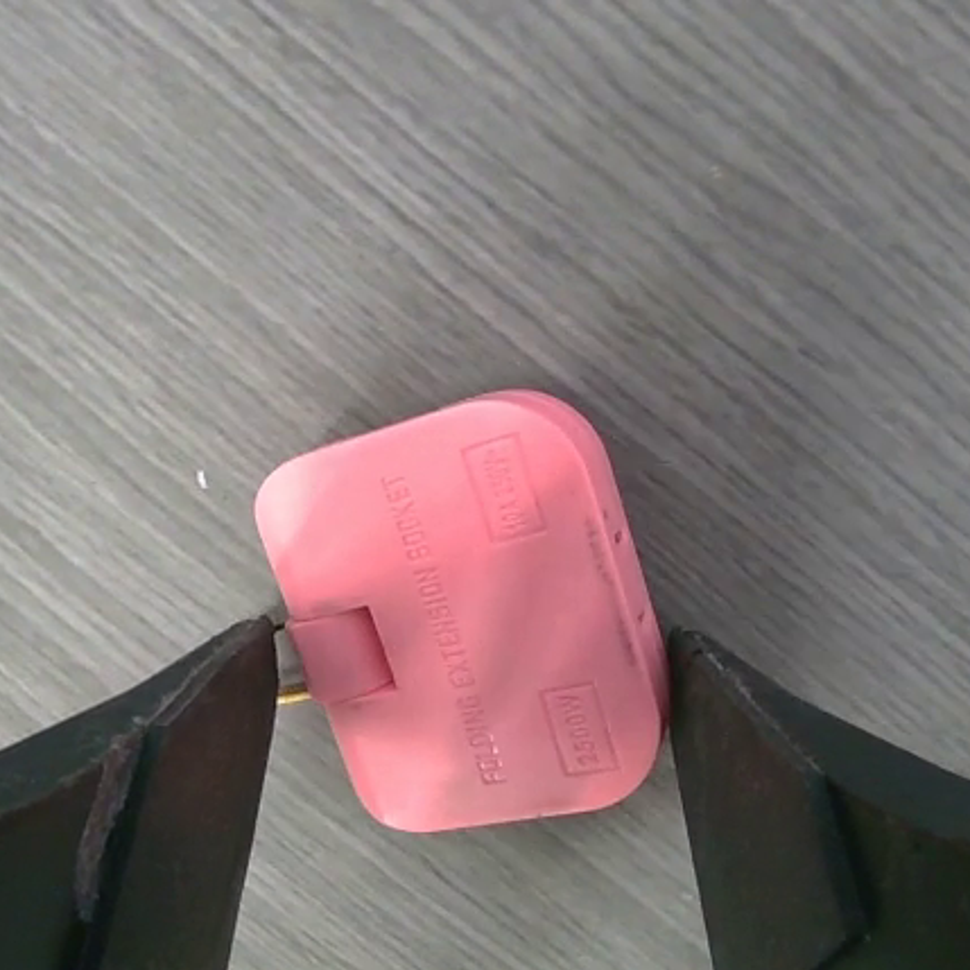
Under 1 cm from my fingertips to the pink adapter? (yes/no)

no

